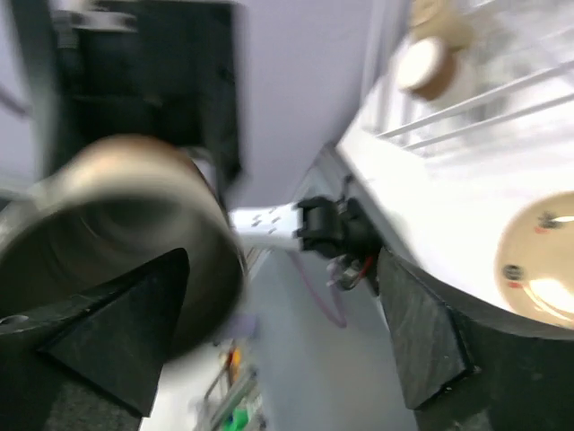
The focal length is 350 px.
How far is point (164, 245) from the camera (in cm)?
16.7
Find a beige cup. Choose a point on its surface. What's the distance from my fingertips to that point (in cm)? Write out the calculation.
Where the fingertips would meet: pixel (281, 257), depth ≈ 14.9 cm
Beige cup: pixel (435, 18), depth ≈ 46.5 cm
Ahead = object depth − fingertip depth = 46.5 − 14.9 = 31.6 cm
Right of the fingertips ≈ 19.4 cm
Down from the fingertips ≈ -27.9 cm
Distance = √(ahead² + right² + down²) = √(31.6² + 19.4² + (-27.9)²) = 46.4 cm
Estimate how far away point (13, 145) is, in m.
0.669
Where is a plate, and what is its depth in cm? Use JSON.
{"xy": [534, 256], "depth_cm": 38.5}
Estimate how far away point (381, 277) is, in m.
0.144
